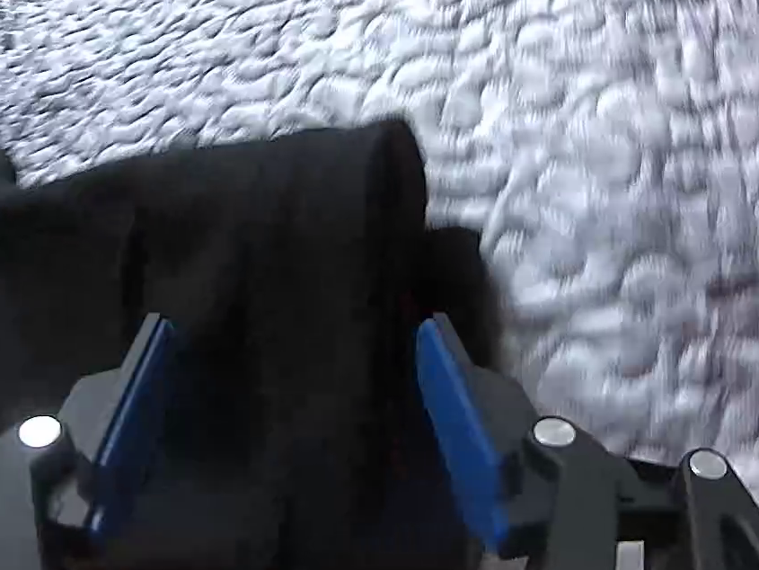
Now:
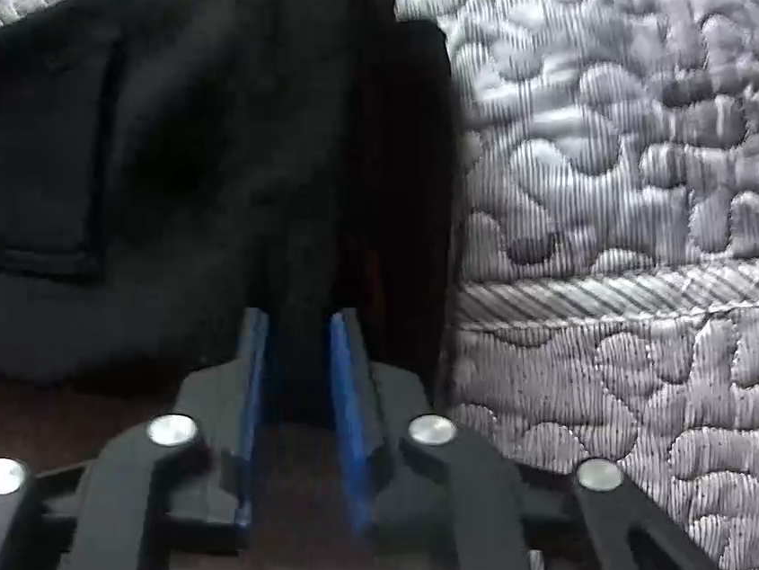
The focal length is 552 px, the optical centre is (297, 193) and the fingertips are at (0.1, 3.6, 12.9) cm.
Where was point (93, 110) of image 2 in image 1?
[117, 292]
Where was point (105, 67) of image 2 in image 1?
[124, 258]
